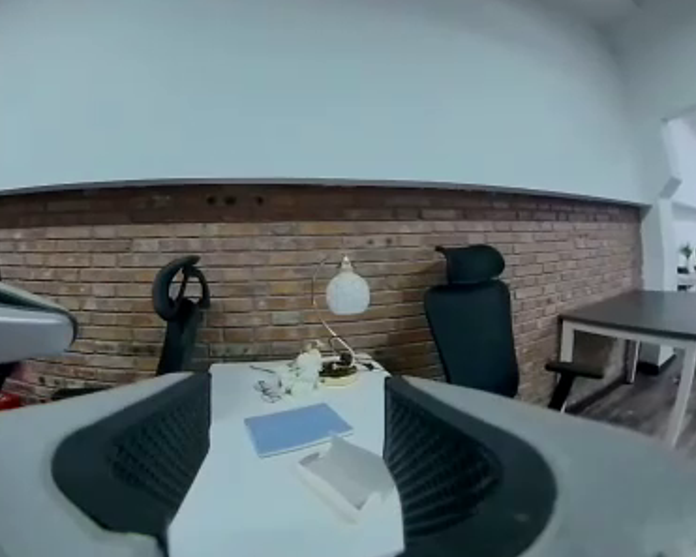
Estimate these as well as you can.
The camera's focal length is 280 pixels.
### Camera-to-point at (x=317, y=261) range? Roughly is fine.
Close to 112 centimetres.

### Is the point at (x=96, y=195) nearer to the point the photo was taken from than the point at (x=486, y=162)?
yes

### Which lies at a shorter distance from the camera: the point at (x=278, y=372) or the point at (x=466, y=89)?
The point at (x=278, y=372) is the nearer one.

